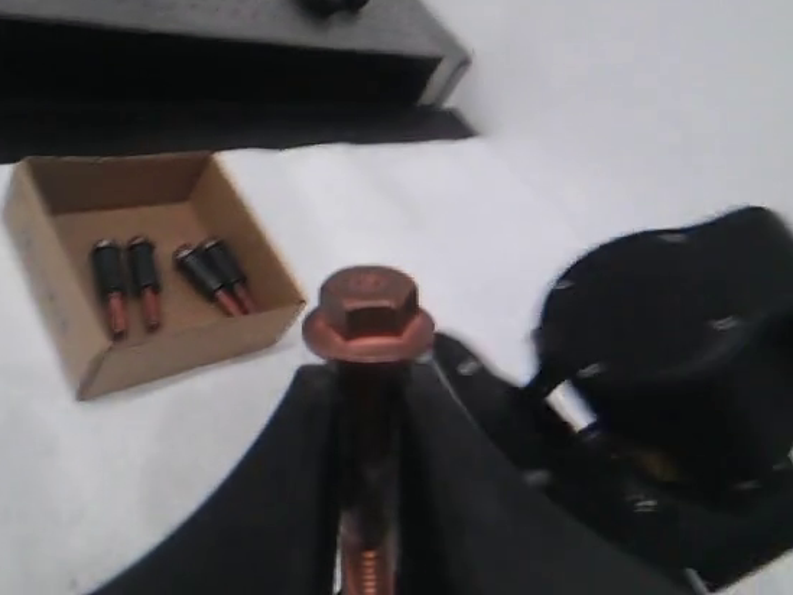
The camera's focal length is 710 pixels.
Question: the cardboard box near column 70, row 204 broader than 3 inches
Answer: yes

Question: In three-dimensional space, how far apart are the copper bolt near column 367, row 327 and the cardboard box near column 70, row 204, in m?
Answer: 0.440 meters

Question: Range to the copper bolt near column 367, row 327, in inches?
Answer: 3.9 inches

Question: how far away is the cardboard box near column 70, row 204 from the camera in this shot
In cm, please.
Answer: 49.2 centimeters

